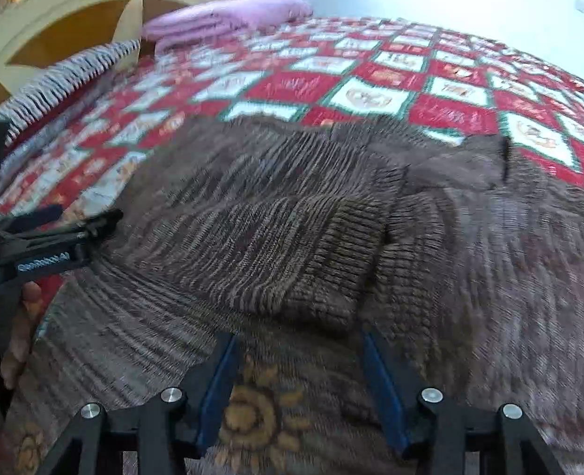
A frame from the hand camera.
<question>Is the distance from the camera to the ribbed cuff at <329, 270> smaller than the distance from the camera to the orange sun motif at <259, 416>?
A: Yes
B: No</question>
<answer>B</answer>
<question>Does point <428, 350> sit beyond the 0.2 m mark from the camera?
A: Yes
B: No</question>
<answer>B</answer>
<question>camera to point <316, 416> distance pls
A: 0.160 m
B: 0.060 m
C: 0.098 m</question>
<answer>C</answer>
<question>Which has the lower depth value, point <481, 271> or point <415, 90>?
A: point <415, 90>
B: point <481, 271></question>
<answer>B</answer>
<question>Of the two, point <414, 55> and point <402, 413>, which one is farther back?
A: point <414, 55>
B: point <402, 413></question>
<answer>A</answer>
